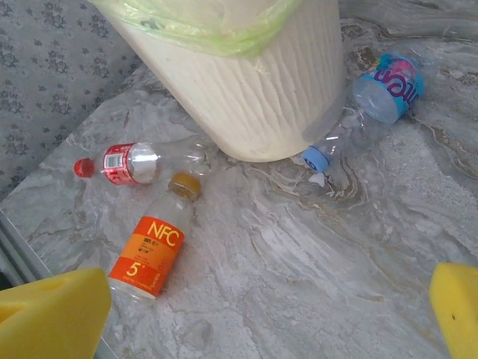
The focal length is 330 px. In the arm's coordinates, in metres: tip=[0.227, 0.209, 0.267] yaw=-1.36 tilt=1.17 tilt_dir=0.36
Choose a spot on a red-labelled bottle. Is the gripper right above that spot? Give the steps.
Red-labelled bottle: at (130, 162)
Spot straight below the gripper: below the image
Gap right in the image ≈ -0.266 m
Gap up in the image ≈ 0.259 m
Image right, in the arm's axes = (cos(yaw), sin(yaw)) = (cos(-1.36), sin(-1.36)) = (0.209, -0.978)
Image up, in the arm's axes = (-sin(yaw), cos(yaw)) = (0.978, 0.209)
Move = gap right × image right + gap up × image up = -0.266 × (0.209, -0.978) + 0.259 × (0.978, 0.209) = (0.198, 0.314) m
Goal = tip + move = (0.227, 0.209) + (0.198, 0.314) = (0.425, 0.523) m
Length of the move = √(0.198² + 0.314²) = 0.371 m
Lined up (within 0.02 m)? 0.371 ≥ 0.02, so no
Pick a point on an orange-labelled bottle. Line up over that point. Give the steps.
Orange-labelled bottle: at (150, 252)
Spot straight below the gripper: below the image
Gap right in the image ≈ -0.203 m
Gap up in the image ≈ 0.120 m
Image right, in the arm's axes = (cos(yaw), sin(yaw)) = (cos(-1.36), sin(-1.36)) = (0.209, -0.978)
Image up, in the arm's axes = (-sin(yaw), cos(yaw)) = (0.978, 0.209)
Move = gap right × image right + gap up × image up = -0.203 × (0.209, -0.978) + 0.120 × (0.978, 0.209) = (0.075, 0.224) m
Goal = tip + move = (0.227, 0.209) + (0.075, 0.224) = (0.302, 0.433) m
Length of the move = √(0.075² + 0.224²) = 0.236 m
Lined up before moving (within 0.02 m)? 0.236 ≥ 0.02, so no
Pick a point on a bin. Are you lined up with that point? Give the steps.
Bin: at (266, 100)
Spot straight below the gripper: below the image
Gap right in the image ≈ -0.043 m
Gap up in the image ≈ 0.238 m
Image right, in the arm's axes = (cos(yaw), sin(yaw)) = (cos(-1.36), sin(-1.36)) = (0.209, -0.978)
Image up, in the arm's axes = (-sin(yaw), cos(yaw)) = (0.978, 0.209)
Move = gap right × image right + gap up × image up = -0.043 × (0.209, -0.978) + 0.238 × (0.978, 0.209) = (0.224, 0.092) m
Goal = tip + move = (0.227, 0.209) + (0.224, 0.092) = (0.451, 0.301) m
Length of the move = √(0.224² + 0.092²) = 0.242 m
Lined up (within 0.02 m)? 0.242 ≥ 0.02, so no
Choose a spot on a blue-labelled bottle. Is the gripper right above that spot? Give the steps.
Blue-labelled bottle: at (384, 83)
Spot straight below the gripper: below the image
Gap right in the image ≈ 0.083 m
Gap up in the image ≈ 0.270 m
Image right, in the arm's axes = (cos(yaw), sin(yaw)) = (cos(-1.36), sin(-1.36)) = (0.209, -0.978)
Image up, in the arm's axes = (-sin(yaw), cos(yaw)) = (0.978, 0.209)
Move = gap right × image right + gap up × image up = 0.083 × (0.209, -0.978) + 0.270 × (0.978, 0.209) = (0.281, -0.025) m
Goal = tip + move = (0.227, 0.209) + (0.281, -0.025) = (0.508, 0.184) m
Length of the move = √(0.281² + (-0.025)²) = 0.282 m
Lined up (within 0.02 m)? 0.282 ≥ 0.02, so no
